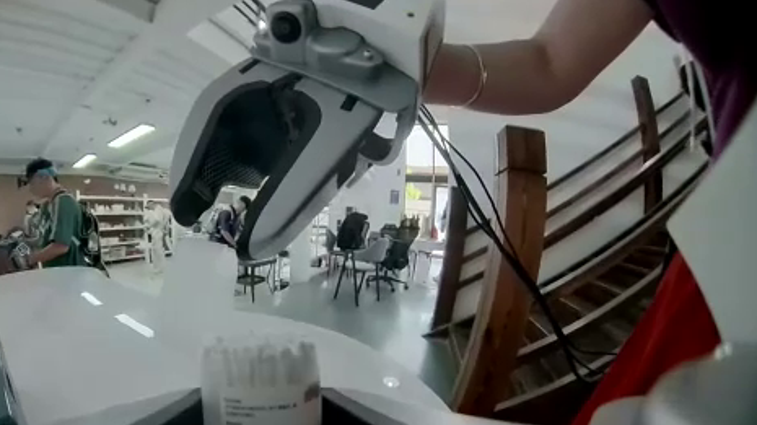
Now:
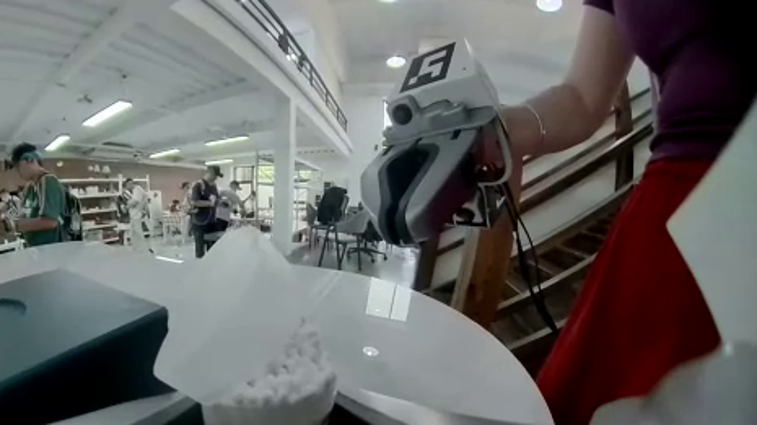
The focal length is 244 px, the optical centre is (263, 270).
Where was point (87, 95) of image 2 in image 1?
[111, 117]
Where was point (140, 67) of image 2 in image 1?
[163, 92]
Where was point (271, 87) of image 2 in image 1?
hidden
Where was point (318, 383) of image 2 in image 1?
moved
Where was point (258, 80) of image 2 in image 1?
hidden
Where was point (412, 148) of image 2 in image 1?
moved
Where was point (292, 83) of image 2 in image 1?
hidden
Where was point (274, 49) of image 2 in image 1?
hidden
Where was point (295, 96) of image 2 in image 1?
hidden
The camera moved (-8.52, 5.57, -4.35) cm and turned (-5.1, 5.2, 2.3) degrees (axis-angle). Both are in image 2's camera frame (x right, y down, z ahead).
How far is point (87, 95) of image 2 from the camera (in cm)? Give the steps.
Match in image 1: (111, 117)
Lens distortion: too large to triangulate
Depth ≈ 259.7 cm
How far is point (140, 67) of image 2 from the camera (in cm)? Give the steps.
Match in image 1: (163, 92)
Lens distortion: too large to triangulate
Depth ≈ 230.4 cm
